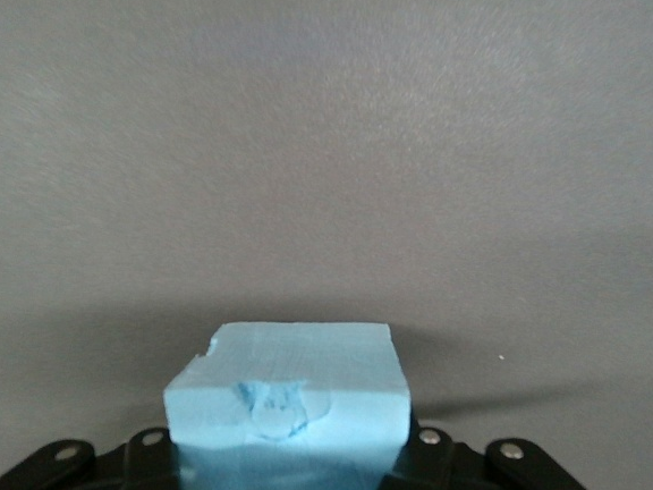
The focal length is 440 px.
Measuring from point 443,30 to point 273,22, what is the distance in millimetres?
58

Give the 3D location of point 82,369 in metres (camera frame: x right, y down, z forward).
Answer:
(-0.092, 0.047, 0.163)

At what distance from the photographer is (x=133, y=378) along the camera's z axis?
0.535 feet

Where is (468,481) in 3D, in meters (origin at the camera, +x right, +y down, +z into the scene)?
(0.034, 0.056, 0.103)

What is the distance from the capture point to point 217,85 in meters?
0.152

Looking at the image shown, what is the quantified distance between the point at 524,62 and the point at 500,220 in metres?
0.054

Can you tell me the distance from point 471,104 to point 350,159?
0.045 m

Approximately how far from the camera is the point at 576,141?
0.495ft

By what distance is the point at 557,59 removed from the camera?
0.149 m

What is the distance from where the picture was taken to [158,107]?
153 millimetres

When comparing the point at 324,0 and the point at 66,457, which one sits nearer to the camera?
the point at 66,457

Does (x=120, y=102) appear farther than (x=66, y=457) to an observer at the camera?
Yes

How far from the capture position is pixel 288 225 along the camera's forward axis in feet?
0.513

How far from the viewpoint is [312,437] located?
113 mm

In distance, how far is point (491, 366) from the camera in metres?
0.159

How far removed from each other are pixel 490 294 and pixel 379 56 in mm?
92

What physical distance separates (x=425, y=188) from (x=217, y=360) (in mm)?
89

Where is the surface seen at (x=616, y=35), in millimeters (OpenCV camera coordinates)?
(97, -70, 147)

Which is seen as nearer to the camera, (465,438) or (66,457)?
(66,457)

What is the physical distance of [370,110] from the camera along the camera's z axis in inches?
5.98

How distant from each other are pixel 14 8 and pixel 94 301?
0.106m
